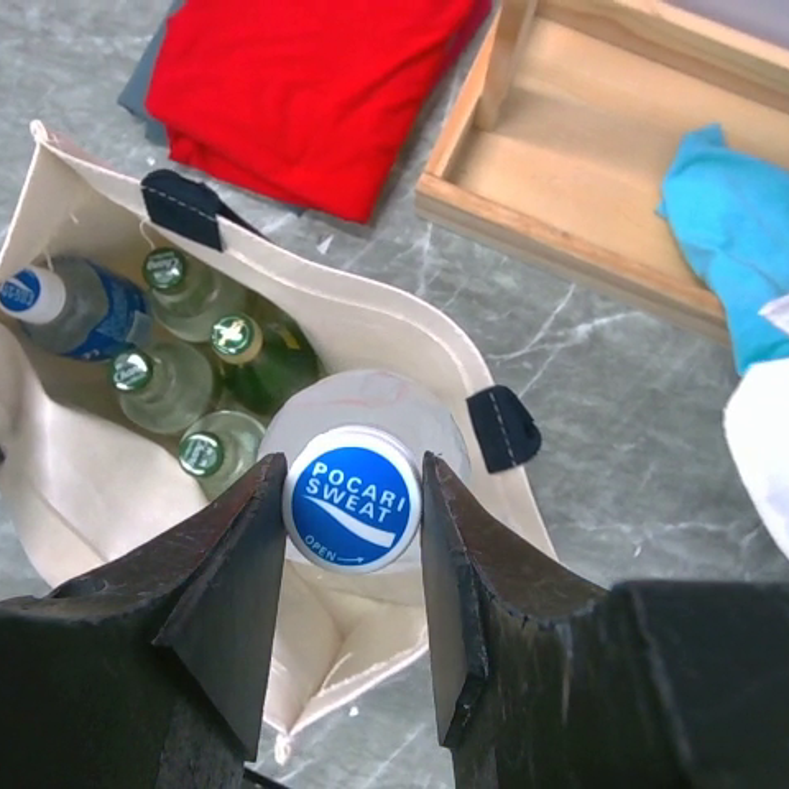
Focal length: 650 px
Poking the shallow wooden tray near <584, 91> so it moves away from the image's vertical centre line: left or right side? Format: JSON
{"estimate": "left"}
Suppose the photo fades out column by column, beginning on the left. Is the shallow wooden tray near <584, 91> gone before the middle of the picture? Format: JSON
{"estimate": "no"}
